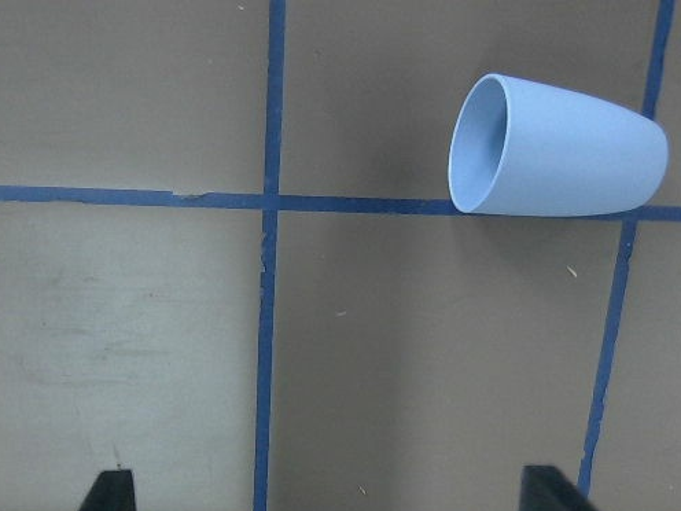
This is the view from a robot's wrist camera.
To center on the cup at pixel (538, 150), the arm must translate right.
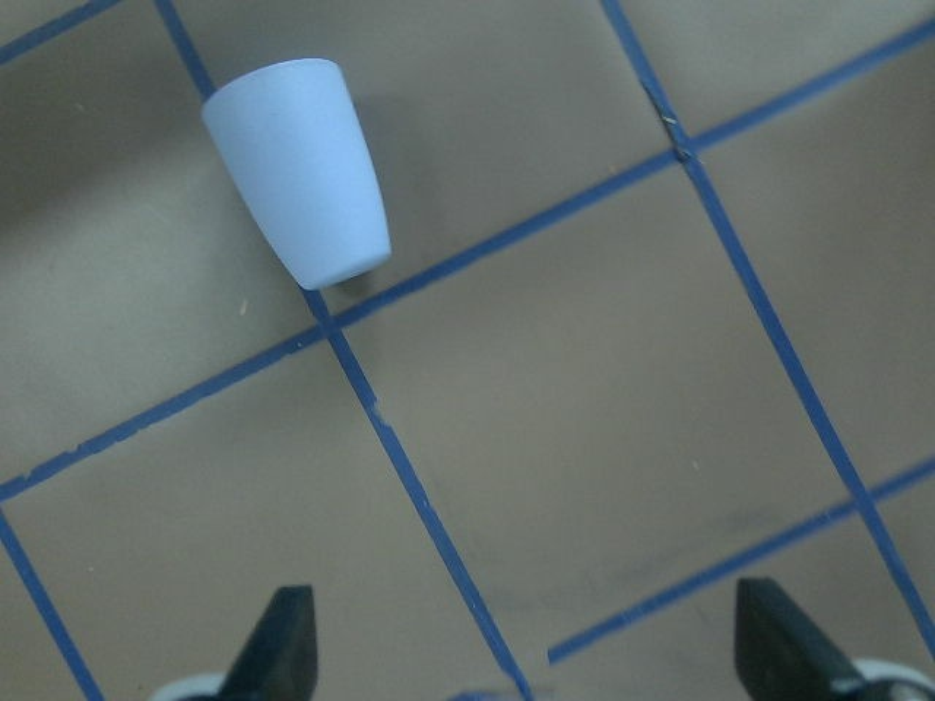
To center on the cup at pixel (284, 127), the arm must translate left.
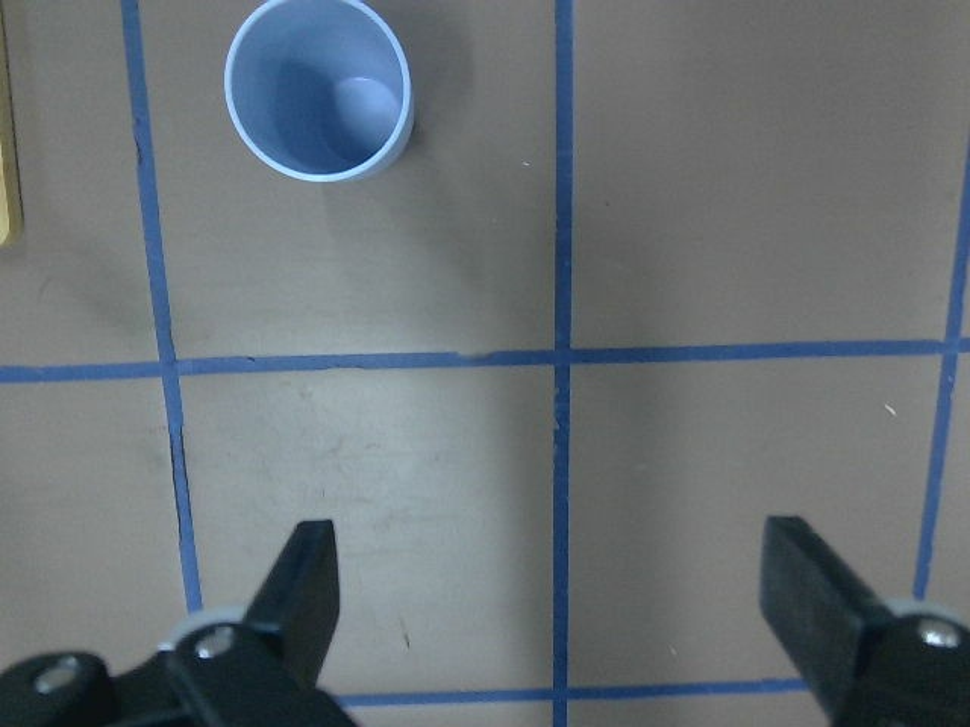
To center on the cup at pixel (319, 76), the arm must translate left.
